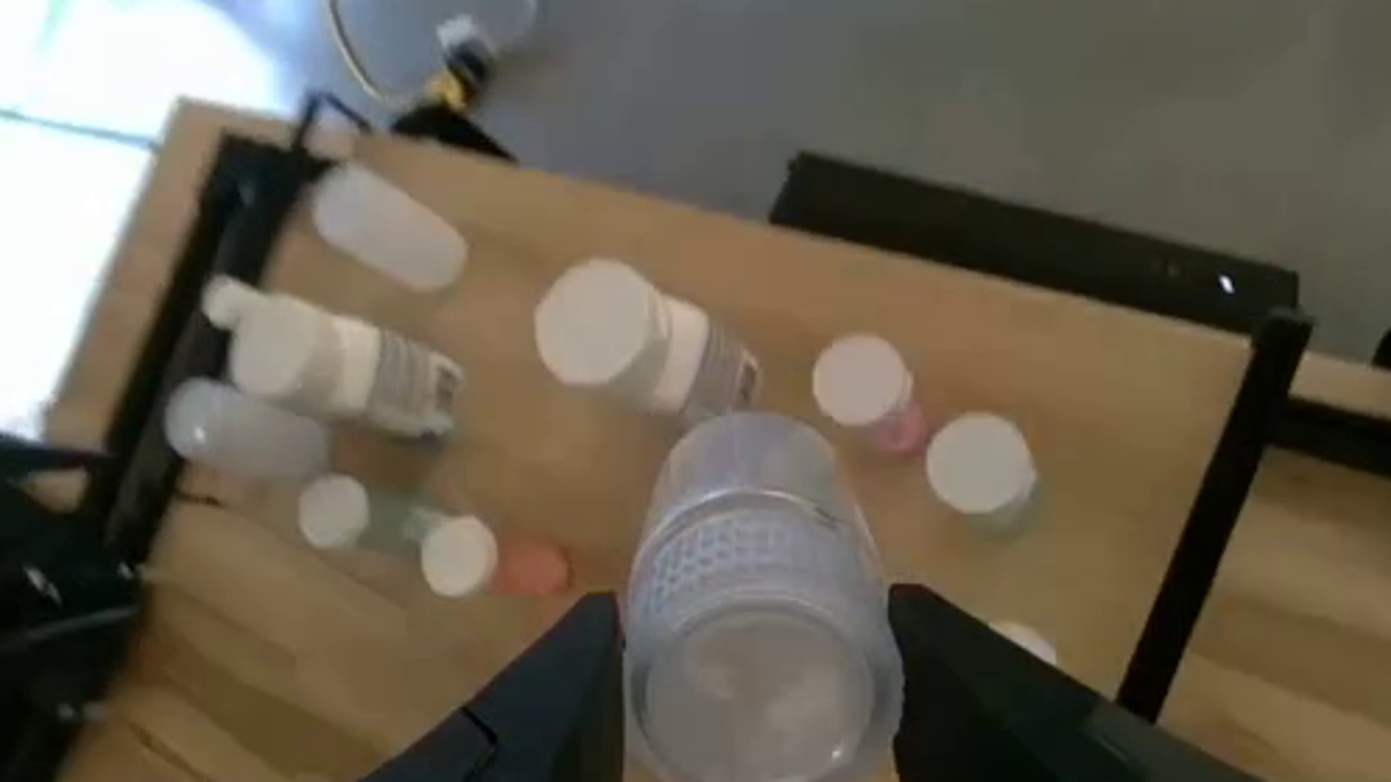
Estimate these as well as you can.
Q: For the bottle seen at (632,344) to reach the location of the white cap seen at (459,557), what distances along the camera's left/right, up/down and forward/back are needed? [centimetres] No need to be exact. Positive means right and up and forward. Format: JSON
A: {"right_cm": -6, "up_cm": -7, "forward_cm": 4}
Q: Looking at this image, is the bottle too wide for a gripper whose fingers open to 1 cm? Format: JSON
A: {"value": true}
